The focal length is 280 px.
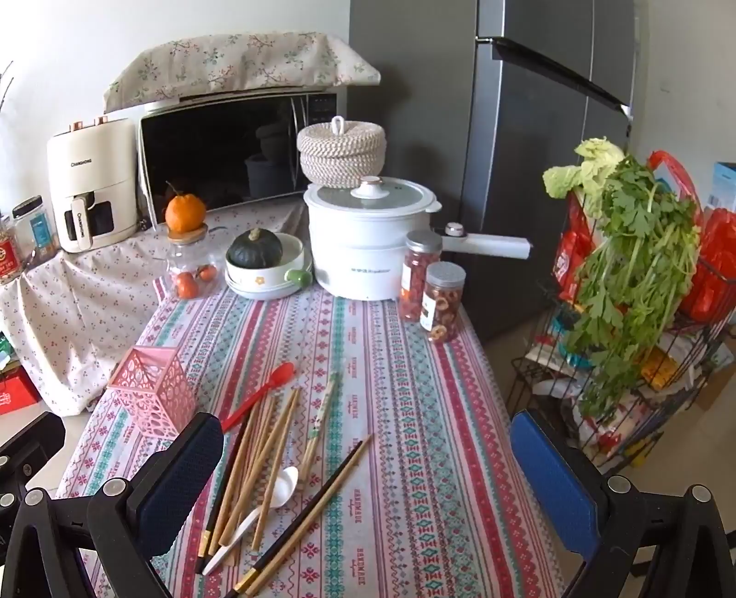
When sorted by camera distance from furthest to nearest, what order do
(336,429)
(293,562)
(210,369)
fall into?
(210,369) > (336,429) > (293,562)

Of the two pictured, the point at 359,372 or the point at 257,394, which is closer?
the point at 257,394

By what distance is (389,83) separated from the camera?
77.8cm

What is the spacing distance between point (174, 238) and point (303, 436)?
44.8cm

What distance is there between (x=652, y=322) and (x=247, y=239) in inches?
24.87

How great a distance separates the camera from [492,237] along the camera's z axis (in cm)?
64.5

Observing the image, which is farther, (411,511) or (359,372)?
(359,372)

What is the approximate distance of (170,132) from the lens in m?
0.527

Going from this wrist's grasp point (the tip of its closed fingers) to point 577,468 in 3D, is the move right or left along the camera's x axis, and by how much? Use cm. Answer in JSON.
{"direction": "right", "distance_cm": 5.3}

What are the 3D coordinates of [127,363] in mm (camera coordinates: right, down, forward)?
(-306, 70, 334)

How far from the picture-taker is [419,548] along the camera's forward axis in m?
0.267

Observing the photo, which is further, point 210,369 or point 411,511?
point 210,369

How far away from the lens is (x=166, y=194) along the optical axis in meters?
0.595

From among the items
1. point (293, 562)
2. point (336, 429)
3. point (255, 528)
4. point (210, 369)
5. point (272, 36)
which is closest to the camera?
point (293, 562)

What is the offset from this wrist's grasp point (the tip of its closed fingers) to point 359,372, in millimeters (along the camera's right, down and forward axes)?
(-16, 59, 353)

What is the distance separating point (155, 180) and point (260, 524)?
0.666m

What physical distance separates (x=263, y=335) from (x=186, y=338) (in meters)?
0.141

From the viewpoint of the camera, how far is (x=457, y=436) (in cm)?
38.8

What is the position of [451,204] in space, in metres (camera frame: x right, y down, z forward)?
(0.201, -0.254, 0.768)

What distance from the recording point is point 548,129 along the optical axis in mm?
669

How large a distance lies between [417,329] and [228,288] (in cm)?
38.8

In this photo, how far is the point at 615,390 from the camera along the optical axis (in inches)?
12.12

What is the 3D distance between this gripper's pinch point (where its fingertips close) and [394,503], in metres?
0.256

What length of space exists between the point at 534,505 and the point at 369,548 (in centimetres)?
19.0

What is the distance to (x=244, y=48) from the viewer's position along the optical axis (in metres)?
0.492

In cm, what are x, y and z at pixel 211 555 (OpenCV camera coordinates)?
(-16.1, 25.3, 24.0)

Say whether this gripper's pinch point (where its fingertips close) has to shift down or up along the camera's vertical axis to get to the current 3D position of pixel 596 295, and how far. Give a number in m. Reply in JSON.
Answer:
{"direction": "up", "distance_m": 0.048}
